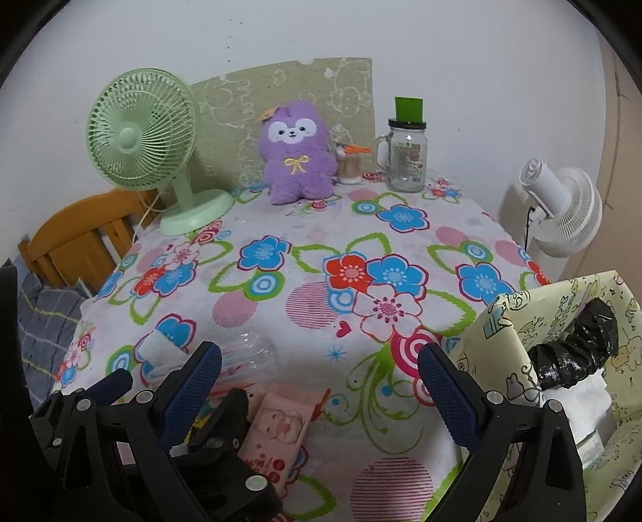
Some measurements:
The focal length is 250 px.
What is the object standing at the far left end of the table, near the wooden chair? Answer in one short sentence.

It is a light green electric fan.

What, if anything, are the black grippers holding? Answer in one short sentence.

The grippers do not appear to be holding anything.

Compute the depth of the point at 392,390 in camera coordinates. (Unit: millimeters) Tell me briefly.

Close to 176 millimetres.

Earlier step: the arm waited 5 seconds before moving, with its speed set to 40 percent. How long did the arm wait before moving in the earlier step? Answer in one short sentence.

The arm waited 5 seconds before moving.

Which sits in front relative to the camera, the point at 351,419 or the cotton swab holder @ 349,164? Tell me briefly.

That would be the point at 351,419.

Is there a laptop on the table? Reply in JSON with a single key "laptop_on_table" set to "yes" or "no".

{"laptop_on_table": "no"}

